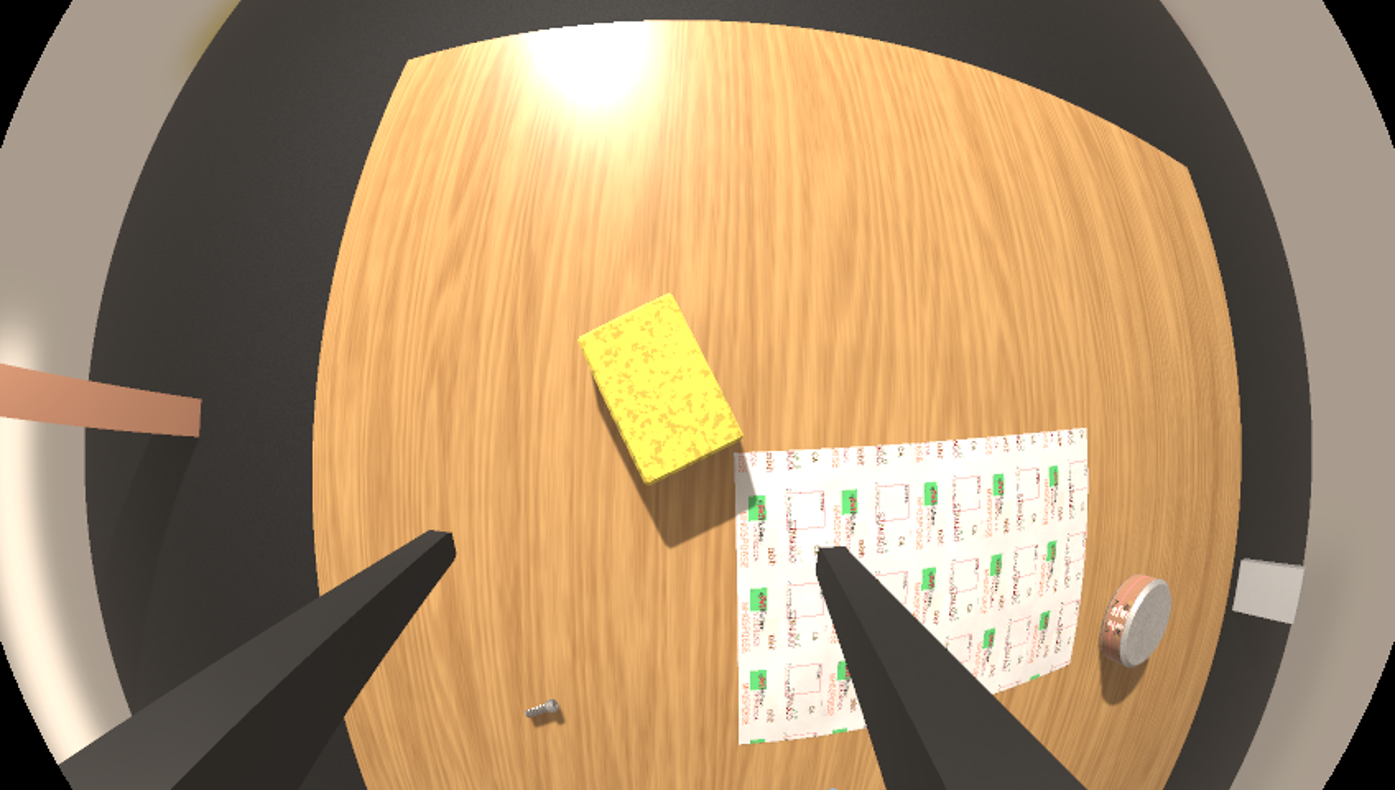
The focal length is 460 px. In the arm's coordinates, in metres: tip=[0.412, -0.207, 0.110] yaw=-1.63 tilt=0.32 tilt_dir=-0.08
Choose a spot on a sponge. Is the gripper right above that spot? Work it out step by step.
Sponge: pixel (660, 389)
Going straight down, the gripper lands at: (665, 494)
Error right in the image ≈ -0.002 m
Error up in the image ≈ 0.061 m
Image right, in the arm's axes = (cos(yaw), sin(yaw)) = (cos(-1.63), sin(-1.63)) = (-0.059, -0.998)
Image up, in the arm's axes = (-sin(yaw), cos(yaw)) = (0.998, -0.059)
Move = error right * image right + error up * image up = -0.002 * (-0.059, -0.998) + 0.061 * (0.998, -0.059) = (0.061, -0.002) m
Target = tip + move = (0.412, -0.207) + (0.061, -0.002) = (0.473, -0.209) m
Length of the move = sqrt(0.061^2 + (-0.002)^2) = 0.061 m
Lined up (within 0.02 m)? 0.061 >= 0.02, so no
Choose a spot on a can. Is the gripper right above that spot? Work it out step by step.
Can: pixel (1135, 619)
Going straight down, the gripper lands at: (665, 494)
Error right in the image ≈ 0.394 m
Error up in the image ≈ -0.132 m
Image right, in the arm's axes = (cos(yaw), sin(yaw)) = (cos(-1.63), sin(-1.63)) = (-0.059, -0.998)
Image up, in the arm's axes = (-sin(yaw), cos(yaw)) = (0.998, -0.059)
Move = error right * image right + error up * image up = 0.394 * (-0.059, -0.998) + (-0.132) * (0.998, -0.059) = (-0.155, -0.385) m
Target = tip + move = (0.412, -0.207) + (-0.155, -0.385) = (0.257, -0.592) m
Length of the move = sqrt((-0.155)^2 + (-0.385)^2) = 0.415 m
Lined up (within 0.02 m)? 0.415 >= 0.02, so no
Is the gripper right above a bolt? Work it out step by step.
Bolt: pixel (543, 708)
Going straight down, the gripper lands at: (665, 494)
Error right in the image ≈ -0.084 m
Error up in the image ≈ -0.156 m
Image right, in the arm's axes = (cos(yaw), sin(yaw)) = (cos(-1.63), sin(-1.63)) = (-0.059, -0.998)
Image up, in the arm's axes = (-sin(yaw), cos(yaw)) = (0.998, -0.059)
Move = error right * image right + error up * image up = -0.084 * (-0.059, -0.998) + (-0.156) * (0.998, -0.059) = (-0.151, 0.093) m
Target = tip + move = (0.412, -0.207) + (-0.151, 0.093) = (0.261, -0.114) m
Length of the move = sqrt((-0.151)^2 + 0.093^2) = 0.177 m
Lined up (within 0.02 m)? 0.177 >= 0.02, so no
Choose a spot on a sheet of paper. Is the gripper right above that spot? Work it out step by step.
Sheet of paper: pixel (928, 542)
Going straight down, the gripper lands at: (665, 494)
Error right in the image ≈ 0.177 m
Error up in the image ≈ -0.038 m
Image right, in the arm's axes = (cos(yaw), sin(yaw)) = (cos(-1.63), sin(-1.63)) = (-0.059, -0.998)
Image up, in the arm's axes = (-sin(yaw), cos(yaw)) = (0.998, -0.059)
Move = error right * image right + error up * image up = 0.177 * (-0.059, -0.998) + (-0.038) * (0.998, -0.059) = (-0.048, -0.174) m
Target = tip + move = (0.412, -0.207) + (-0.048, -0.174) = (0.364, -0.381) m
Length of the move = sqrt((-0.048)^2 + (-0.174)^2) = 0.180 m
Lined up (within 0.02 m)? 0.180 >= 0.02, so no
